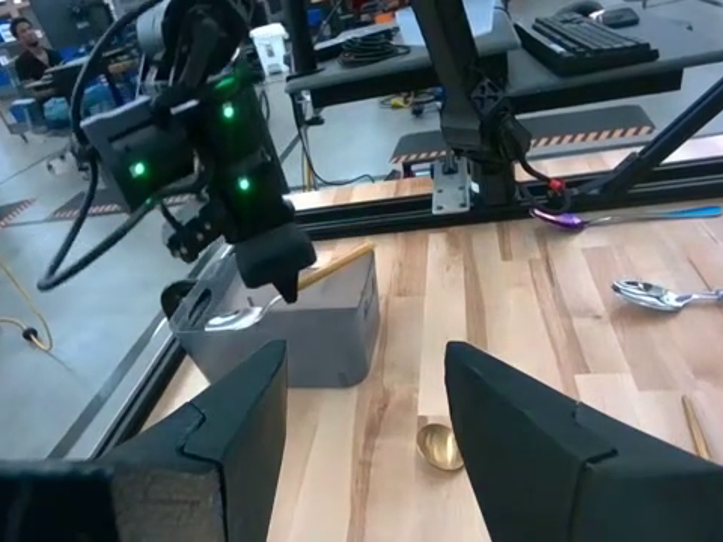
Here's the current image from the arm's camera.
sensor-to-point at (332,231) distance	710 mm
range to the point at (79,41)	3619 mm
deeper of the point at (577,167) and the point at (353,36)	the point at (353,36)
closer to viewer the point at (353,399) vs the point at (20,359)	the point at (353,399)
